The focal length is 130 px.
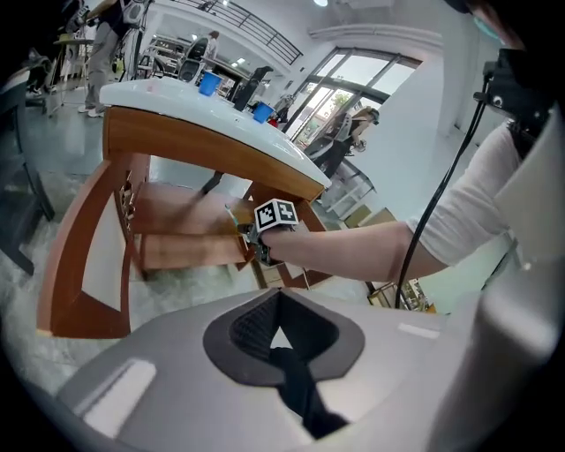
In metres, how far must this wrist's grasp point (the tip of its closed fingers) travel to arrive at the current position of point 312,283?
0.371

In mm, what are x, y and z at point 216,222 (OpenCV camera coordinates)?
(-239, -9, 478)

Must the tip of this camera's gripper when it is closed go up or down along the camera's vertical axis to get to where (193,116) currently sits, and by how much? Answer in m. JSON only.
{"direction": "up", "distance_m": 0.220}

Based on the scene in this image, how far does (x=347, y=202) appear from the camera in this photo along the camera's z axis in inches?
78.12

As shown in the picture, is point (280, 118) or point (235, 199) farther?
point (280, 118)

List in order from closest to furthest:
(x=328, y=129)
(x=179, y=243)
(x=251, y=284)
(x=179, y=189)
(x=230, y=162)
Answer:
(x=230, y=162)
(x=179, y=189)
(x=179, y=243)
(x=251, y=284)
(x=328, y=129)

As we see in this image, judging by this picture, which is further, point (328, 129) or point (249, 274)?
point (328, 129)

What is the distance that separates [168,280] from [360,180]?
234.7 centimetres

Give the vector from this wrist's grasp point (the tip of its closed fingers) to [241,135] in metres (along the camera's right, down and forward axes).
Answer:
(-0.077, -0.215, 0.101)

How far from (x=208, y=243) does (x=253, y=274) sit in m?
0.377

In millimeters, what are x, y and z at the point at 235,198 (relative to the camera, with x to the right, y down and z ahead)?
(-218, -129, 628)

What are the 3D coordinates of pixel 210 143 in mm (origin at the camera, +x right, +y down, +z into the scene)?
(-120, -141, 195)

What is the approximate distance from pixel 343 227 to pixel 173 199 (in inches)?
92.31

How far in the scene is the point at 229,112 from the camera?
14.07 inches

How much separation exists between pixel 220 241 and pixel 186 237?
19.3cm

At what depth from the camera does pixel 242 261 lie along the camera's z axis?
30.11 inches

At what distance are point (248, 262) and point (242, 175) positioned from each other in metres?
0.602

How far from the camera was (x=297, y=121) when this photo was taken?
3548mm

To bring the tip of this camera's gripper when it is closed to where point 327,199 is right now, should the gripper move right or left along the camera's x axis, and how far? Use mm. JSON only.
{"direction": "right", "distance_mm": 706}

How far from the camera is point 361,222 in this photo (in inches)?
80.49

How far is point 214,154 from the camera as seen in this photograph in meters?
0.214

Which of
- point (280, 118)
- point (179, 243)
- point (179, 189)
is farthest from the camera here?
point (280, 118)

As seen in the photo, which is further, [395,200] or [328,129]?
[395,200]

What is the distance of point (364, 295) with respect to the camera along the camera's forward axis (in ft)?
5.569

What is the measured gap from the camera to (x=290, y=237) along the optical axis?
0.277m

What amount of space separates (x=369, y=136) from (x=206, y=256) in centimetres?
291.9

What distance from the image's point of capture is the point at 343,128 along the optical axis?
128.9cm
